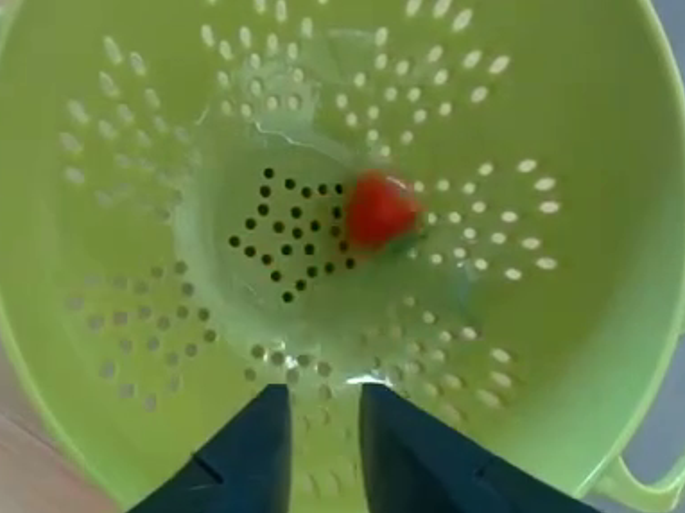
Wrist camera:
Counting pixel columns from the left edge, does the lime-green colander come after the middle column?
1. yes
2. no
2
If the lime-green colander is nudged a bit to the left in the camera view, does the horizontal gap between it and the small red strawberry located at (382, 205) shrink?
1. yes
2. no
2
Which has less clearance from the photo's bottom edge, the small red strawberry located at (382, 205) or the lime-green colander?
1. the lime-green colander
2. the small red strawberry
2
